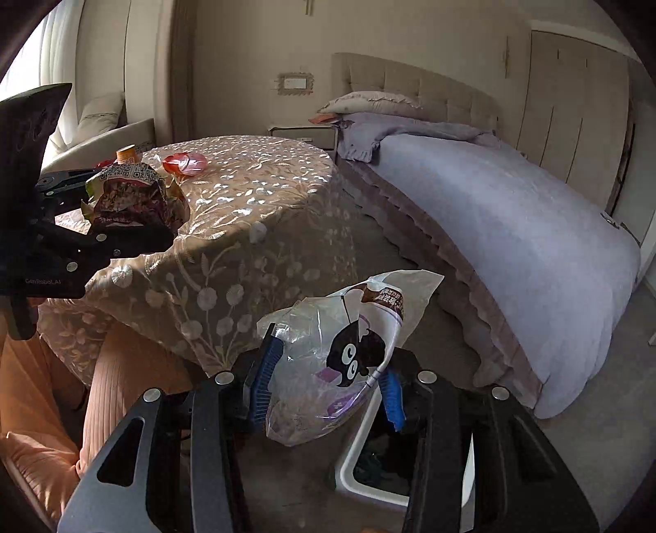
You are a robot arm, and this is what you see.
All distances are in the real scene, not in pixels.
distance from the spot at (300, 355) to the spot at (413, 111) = 194 centimetres
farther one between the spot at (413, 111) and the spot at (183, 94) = the spot at (413, 111)
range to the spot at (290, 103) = 166 centimetres
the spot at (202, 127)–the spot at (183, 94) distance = 43 centimetres
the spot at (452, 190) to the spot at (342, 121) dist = 117 centimetres
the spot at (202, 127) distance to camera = 156 centimetres
